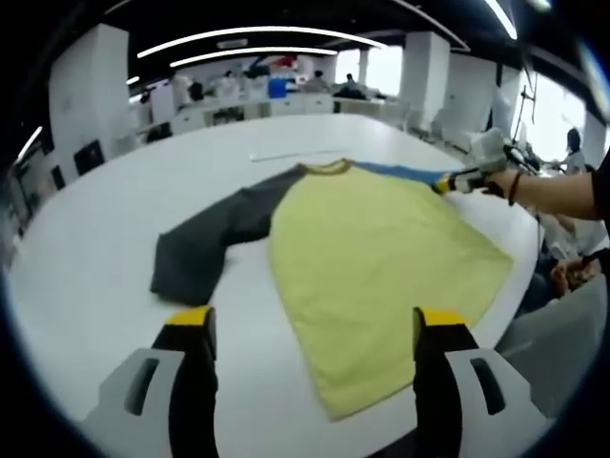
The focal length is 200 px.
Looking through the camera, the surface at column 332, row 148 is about 58.3 cm away.
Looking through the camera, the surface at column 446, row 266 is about 23.4 cm away.
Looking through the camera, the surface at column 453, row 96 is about 282.5 cm away.
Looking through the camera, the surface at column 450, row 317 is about 8.1 cm away.
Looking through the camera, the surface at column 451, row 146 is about 340.3 cm away.
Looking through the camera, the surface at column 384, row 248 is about 26.2 cm away.
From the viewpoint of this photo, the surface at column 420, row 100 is 308.4 cm away.
